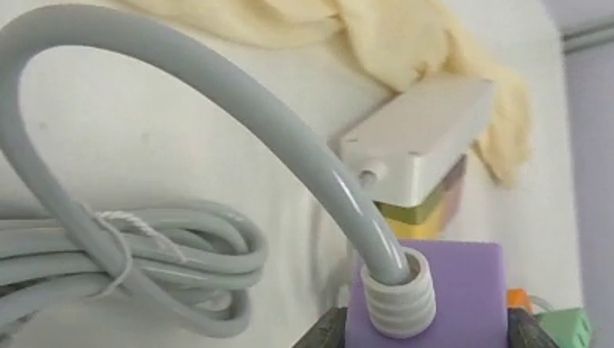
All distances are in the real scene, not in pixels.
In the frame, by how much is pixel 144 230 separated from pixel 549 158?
0.605m

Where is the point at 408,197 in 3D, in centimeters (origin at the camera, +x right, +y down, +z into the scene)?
(5.6, 1.3, 36.5)

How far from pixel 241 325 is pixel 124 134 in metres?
0.087

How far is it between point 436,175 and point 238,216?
139mm

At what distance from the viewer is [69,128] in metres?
0.262

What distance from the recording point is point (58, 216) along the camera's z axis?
18.9cm

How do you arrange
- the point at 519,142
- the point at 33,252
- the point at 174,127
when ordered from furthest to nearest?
the point at 519,142
the point at 174,127
the point at 33,252

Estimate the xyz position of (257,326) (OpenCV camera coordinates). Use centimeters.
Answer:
(-2.2, 7.0, 31.3)

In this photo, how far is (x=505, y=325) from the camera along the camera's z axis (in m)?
0.118

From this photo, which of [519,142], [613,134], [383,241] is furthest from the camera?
[613,134]

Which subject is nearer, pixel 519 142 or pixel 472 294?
pixel 472 294

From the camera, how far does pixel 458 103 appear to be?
1.412 ft

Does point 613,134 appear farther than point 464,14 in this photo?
Yes

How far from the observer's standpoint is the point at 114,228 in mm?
228

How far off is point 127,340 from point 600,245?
0.734 m

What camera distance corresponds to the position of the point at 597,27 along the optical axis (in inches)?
35.92

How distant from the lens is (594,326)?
807 millimetres

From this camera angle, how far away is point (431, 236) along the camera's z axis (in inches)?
15.98

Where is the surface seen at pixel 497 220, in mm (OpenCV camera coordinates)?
(168, 41, 578)

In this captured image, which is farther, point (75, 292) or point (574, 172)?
point (574, 172)

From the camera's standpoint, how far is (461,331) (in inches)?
4.61

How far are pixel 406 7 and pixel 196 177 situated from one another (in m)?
0.187
